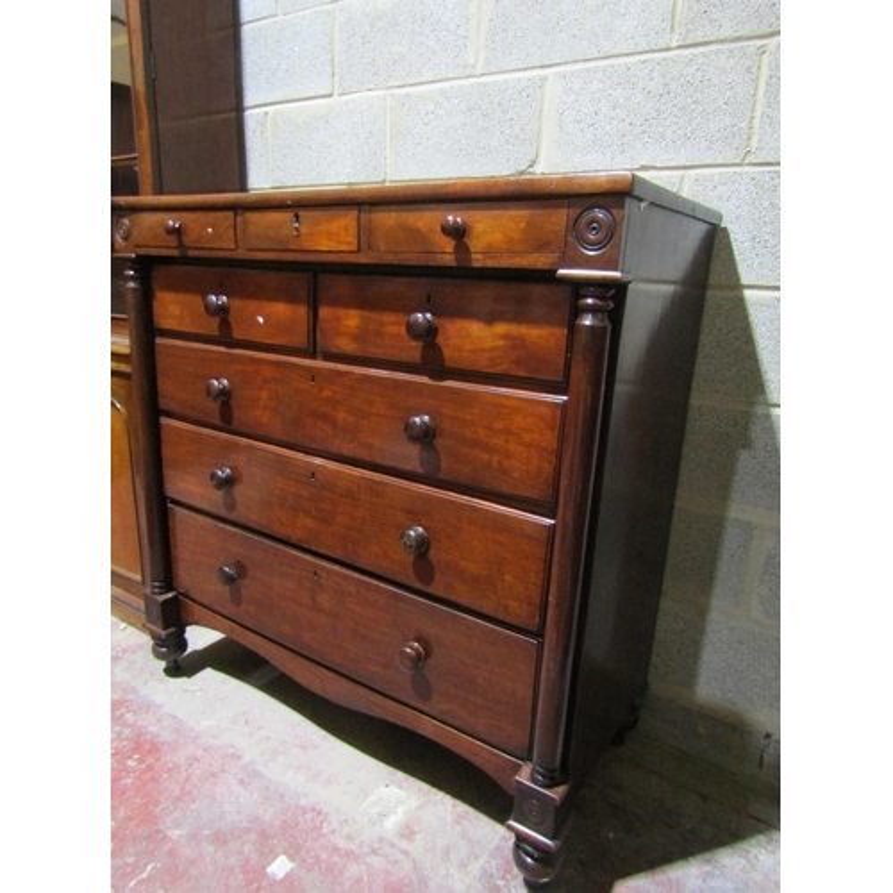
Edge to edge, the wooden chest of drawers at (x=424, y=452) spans 3.8 feet.
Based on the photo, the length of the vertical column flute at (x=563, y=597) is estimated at 3.2 feet.
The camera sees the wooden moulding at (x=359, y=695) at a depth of 5.4 feet.
